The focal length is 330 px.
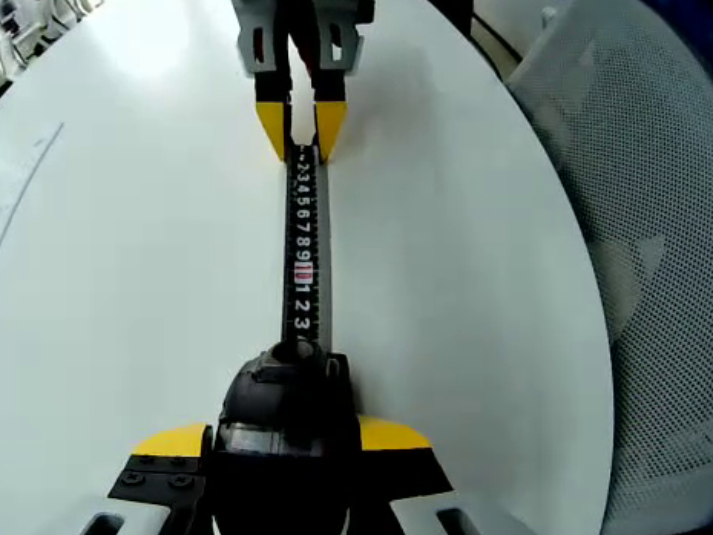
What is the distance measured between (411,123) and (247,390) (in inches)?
9.46

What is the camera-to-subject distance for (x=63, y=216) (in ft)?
0.719

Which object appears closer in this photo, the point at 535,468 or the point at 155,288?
the point at 535,468

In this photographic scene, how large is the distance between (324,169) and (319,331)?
0.119 meters

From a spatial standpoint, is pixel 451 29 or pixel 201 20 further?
pixel 201 20

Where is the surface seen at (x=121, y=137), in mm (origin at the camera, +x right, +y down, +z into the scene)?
(-246, -144, 263)

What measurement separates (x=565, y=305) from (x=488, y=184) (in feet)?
0.339

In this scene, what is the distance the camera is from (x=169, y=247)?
20.3 centimetres

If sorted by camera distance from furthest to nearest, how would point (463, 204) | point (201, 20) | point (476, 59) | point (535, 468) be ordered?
point (201, 20)
point (476, 59)
point (463, 204)
point (535, 468)

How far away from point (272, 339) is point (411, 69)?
0.964 feet

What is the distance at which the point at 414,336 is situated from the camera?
180 mm

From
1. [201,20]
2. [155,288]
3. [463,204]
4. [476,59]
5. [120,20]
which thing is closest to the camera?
[155,288]

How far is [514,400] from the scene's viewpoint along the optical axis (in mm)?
164

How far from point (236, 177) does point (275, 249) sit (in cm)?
7.4

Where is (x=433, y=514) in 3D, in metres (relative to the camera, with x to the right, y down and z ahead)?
(0.020, 0.054, 0.056)

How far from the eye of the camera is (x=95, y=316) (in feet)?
0.588

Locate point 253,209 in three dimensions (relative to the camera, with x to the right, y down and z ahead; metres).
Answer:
(-0.071, -0.041, 0.216)

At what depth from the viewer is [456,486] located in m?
0.144

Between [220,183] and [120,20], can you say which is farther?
[120,20]

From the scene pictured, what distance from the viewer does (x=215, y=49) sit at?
1.105ft

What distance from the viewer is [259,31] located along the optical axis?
17.4 cm

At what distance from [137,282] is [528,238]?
27.8 cm

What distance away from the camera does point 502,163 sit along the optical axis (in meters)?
0.236
